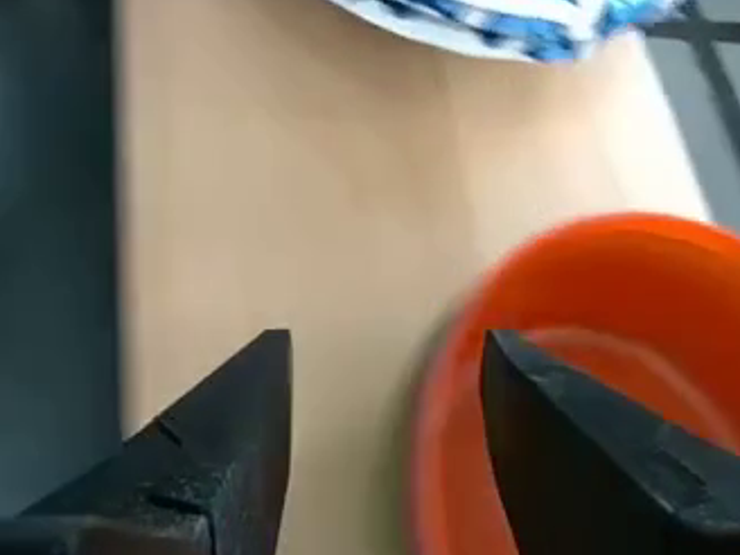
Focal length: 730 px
What depth would a depth sensor at the camera report for point (258,495)?
7.5 cm.
From the camera's point of view, which is nearer: point (709,174) or point (393,391)?
Point (393,391).
quick q: point (287,310) under 9 cm from the cam?
No.
Could you estimate how far point (353,201) is from the camera?
21.4 cm.
what is distance between point (274,75) and point (258,495)
17.3 cm.
Give the depth of point (653,359) relative to the camera.
20.1 cm.
